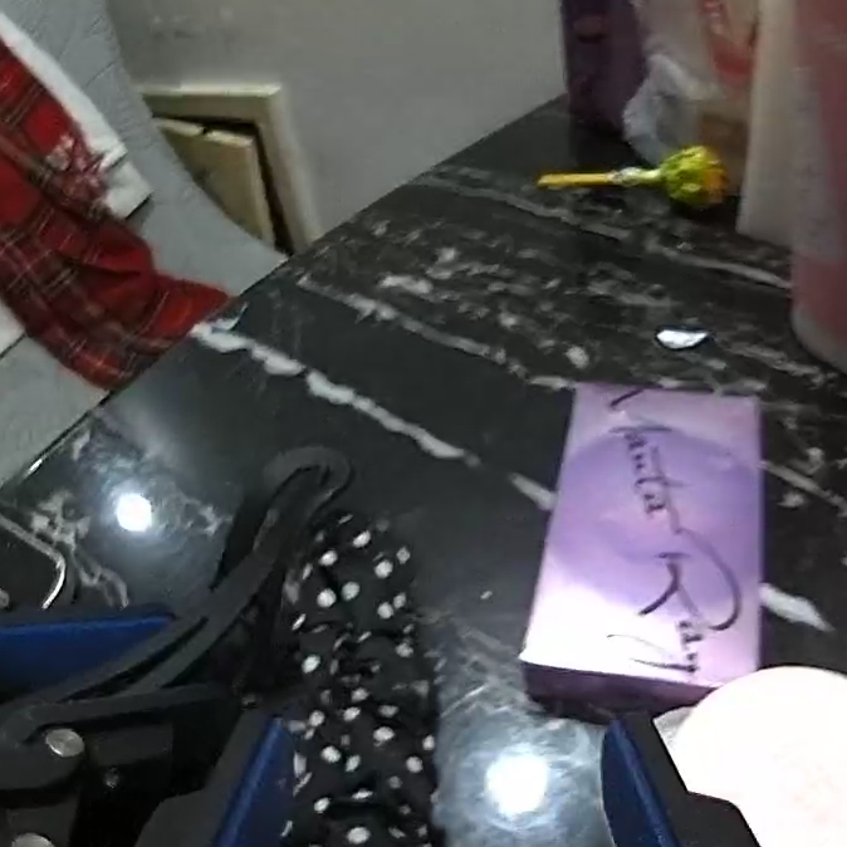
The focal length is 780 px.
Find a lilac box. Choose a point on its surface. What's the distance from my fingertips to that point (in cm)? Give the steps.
Where the fingertips would meet: pixel (455, 735), depth ~ 12.9 cm
Lilac box: pixel (655, 529), depth ~ 17.5 cm
Forward = object depth - fingertip depth = 17.5 - 12.9 = 4.6 cm
Right of the fingertips ~ 4.7 cm
Down from the fingertips ~ -3.5 cm
Straight-line distance = sqrt(forward**2 + right**2 + down**2) = sqrt(4.6**2 + 4.7**2 + (-3.5)**2) = 7.4 cm
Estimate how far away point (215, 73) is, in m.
0.787
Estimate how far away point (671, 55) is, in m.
0.274
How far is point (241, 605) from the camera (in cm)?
16.8
